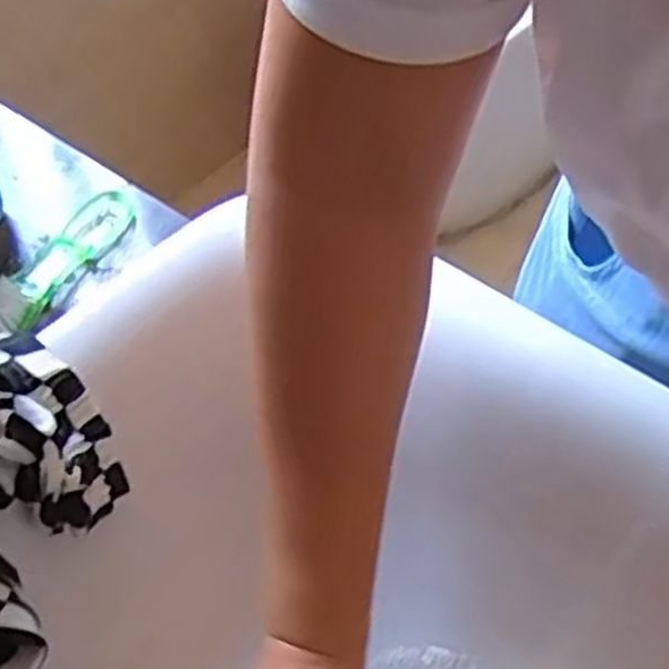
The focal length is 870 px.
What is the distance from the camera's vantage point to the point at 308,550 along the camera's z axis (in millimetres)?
348

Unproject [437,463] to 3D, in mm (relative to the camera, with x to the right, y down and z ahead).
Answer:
(52, 66, 431)

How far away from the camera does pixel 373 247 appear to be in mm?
348

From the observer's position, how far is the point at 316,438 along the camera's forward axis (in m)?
0.351

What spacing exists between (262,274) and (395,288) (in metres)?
0.057

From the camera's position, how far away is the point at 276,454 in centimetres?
34.5

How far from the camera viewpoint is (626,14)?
0.245m

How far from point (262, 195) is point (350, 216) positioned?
0.034 m

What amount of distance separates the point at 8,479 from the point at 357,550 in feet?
0.510

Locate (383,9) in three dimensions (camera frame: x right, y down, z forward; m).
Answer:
(0.016, -0.097, 0.281)

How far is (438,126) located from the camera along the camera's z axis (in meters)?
0.341

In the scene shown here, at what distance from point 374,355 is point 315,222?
0.061 metres

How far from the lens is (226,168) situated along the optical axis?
1847 millimetres

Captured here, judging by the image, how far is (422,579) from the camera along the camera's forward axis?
16.56 inches

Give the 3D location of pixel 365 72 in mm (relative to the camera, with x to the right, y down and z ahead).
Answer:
(12, -90, 322)

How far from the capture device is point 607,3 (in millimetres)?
248

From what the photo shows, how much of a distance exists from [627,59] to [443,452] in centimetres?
22.7

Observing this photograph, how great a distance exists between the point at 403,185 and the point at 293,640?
0.187 metres
